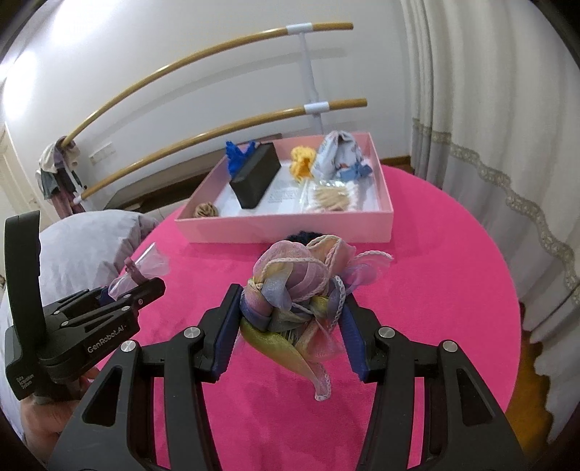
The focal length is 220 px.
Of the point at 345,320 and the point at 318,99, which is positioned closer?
the point at 345,320

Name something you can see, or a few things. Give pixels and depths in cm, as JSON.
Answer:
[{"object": "pastel ribbon scrunchie", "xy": [301, 290], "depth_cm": 10.6}]

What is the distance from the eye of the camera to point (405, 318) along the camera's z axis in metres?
0.183

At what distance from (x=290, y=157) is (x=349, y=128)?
1315 millimetres

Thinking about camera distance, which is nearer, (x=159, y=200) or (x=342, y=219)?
(x=342, y=219)

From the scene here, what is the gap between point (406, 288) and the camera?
0.205m

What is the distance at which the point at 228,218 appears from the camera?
0.273m

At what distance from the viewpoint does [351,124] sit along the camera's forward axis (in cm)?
147.7

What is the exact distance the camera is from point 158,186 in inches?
51.77

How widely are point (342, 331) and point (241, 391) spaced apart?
13.1 cm

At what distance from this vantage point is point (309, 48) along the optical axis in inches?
41.90

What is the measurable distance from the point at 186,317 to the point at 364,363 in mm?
225

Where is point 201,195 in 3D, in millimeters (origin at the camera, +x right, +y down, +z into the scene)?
(-146, -66, 356)

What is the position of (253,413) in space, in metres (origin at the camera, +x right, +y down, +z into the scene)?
(-0.029, 0.155, 0.146)

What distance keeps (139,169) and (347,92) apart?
67.51 inches

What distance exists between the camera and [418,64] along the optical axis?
0.945 meters

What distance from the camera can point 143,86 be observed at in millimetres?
868

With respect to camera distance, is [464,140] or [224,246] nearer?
[224,246]
